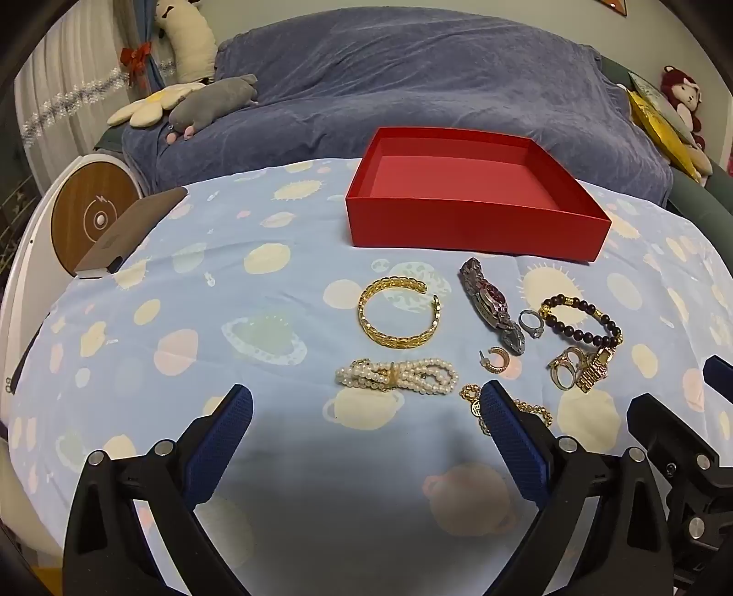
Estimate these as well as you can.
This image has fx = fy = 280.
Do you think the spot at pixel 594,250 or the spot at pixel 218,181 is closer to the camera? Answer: The spot at pixel 594,250
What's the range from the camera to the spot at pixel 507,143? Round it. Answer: 0.34 m
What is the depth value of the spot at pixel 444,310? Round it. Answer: 0.19 m
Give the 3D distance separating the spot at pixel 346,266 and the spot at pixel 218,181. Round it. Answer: 0.34 m
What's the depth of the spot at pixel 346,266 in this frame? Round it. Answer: 0.23 m
